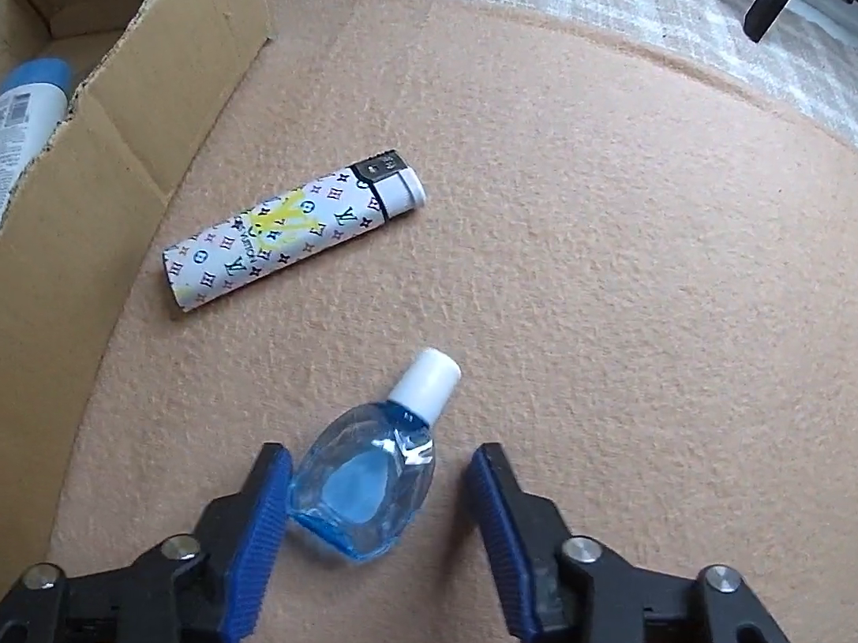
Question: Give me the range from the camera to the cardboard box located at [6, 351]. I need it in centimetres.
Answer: About 9.4 centimetres from the camera.

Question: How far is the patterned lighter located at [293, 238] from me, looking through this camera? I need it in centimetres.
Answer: Somewhere near 13.8 centimetres.

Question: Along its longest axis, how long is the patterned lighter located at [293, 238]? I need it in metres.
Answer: Around 0.081 metres long.

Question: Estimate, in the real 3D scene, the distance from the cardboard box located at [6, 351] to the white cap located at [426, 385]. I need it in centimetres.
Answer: It's about 10.6 centimetres.

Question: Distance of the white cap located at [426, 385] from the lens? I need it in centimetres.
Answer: The camera is 12.1 centimetres from the white cap located at [426, 385].

